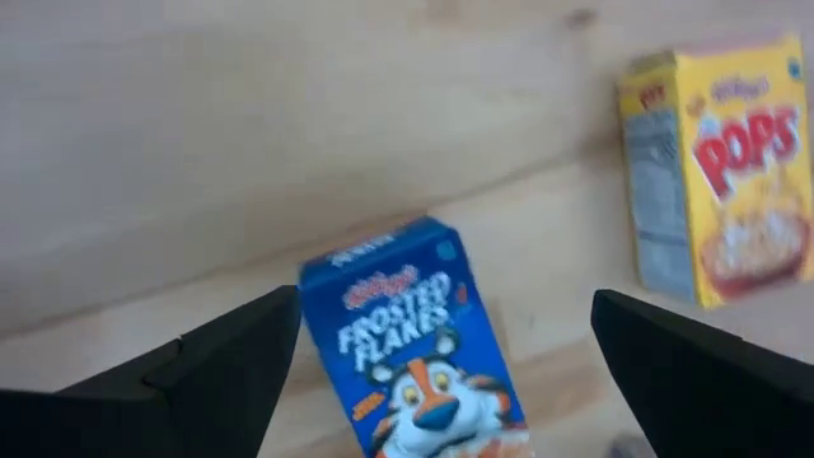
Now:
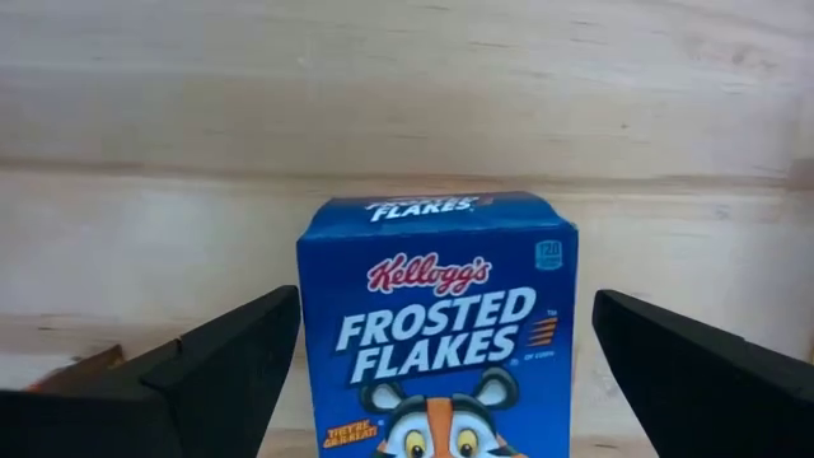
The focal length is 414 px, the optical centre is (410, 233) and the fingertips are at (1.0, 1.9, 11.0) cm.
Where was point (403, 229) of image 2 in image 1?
[356, 265]
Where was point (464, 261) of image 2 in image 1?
[399, 270]
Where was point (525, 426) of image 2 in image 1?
[472, 357]
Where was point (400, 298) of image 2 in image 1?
[368, 307]
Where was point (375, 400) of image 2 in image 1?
[376, 376]
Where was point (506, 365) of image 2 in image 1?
[448, 324]
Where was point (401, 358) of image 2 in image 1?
[382, 343]
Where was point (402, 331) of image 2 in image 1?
[377, 327]
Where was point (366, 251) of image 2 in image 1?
[338, 285]
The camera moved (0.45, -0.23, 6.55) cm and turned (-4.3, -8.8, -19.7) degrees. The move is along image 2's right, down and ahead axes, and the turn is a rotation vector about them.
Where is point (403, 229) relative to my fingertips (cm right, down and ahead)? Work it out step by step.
Same point in image 1: (356, 265)
Lens distortion: small
Corrected for the turn = (356, 265) rotated by (4.3, 8.8, 19.7) degrees = (416, 225)
Shift in x = 416 - 403 = 13 px
Pixels from centre = 416 - 410 = 6 px
Depth = (focal length · move right - pixels from centre · move ahead) / shift = (414 · 0.45 - 6 · 6.55) / 13 = (186.3 - 39.3) / 13 = 147 / 13 = 11.3 cm
Right of the camera = (x - centre x) · depth / focal length = (403 - 410) · 11.3 / 414 = -0.2 cm
Down from the camera = (y - centre y) · depth / focal length = (229 - 233) · 11.3 / 414 = -0.1 cm
Offset = (right, down, depth) - fingertips = (-0.2, -0.1, 11.3) - (1.0, 1.9, 11.0) = (-1.2, -2.0, 0.3) cm
Between the fingers? maybe
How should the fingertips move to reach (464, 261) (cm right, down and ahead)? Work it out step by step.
Same point in image 1: (399, 270)
Lens distortion: small
Corrected for the turn = (399, 270) rotated by (4.3, 8.8, 19.7) degrees = (455, 244)
Shift in y = 244 - 261 = -17 px
Pixels from centre = 244 - 233 = 11 px
Depth = (focal length · move down - pixels from centre · move ahead) / shift = (414 · (-0.23) - 11 · 6.55) / (-17) = (-95.22 - 72.05) / (-17) = -167.27 / (-17) = 9.8 cm
Right of the camera = (x - centre x) · depth / focal length = (464 - 410) · 9.8 / 414 = 1.3 cm
Down from the camera = (y - centre y) · depth / focal length = (261 - 233) · 9.8 / 414 = 0.7 cm
Offset = (right, down, depth) - fingertips = (1.3, 0.7, 9.8) - (1.0, 1.9, 11.0) = (0.3, -1.2, -1.2) cm
Between the fingers? maybe
